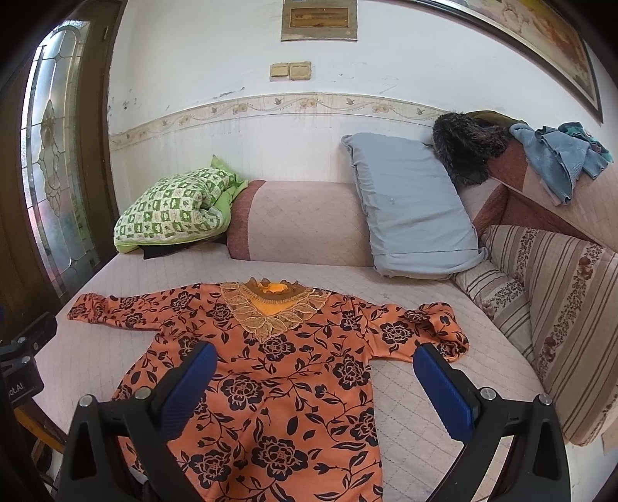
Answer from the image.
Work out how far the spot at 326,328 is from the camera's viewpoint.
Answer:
About 48.6 centimetres
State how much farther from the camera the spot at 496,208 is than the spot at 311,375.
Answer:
About 24.1 centimetres
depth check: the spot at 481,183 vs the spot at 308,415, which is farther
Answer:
The spot at 481,183
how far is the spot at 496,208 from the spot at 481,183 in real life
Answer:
About 11.0 centimetres
